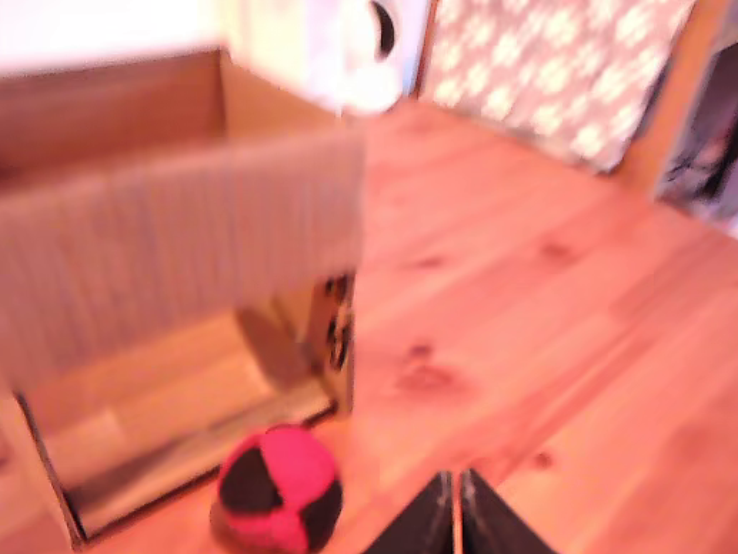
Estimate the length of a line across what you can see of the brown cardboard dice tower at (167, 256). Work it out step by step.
True span ≈ 20.0 cm
Opposite edges: (167, 59), (167, 493)
Span in the image = 493 - 59 = 434 px
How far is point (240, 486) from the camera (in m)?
0.28
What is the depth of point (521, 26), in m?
0.68
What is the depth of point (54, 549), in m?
0.29
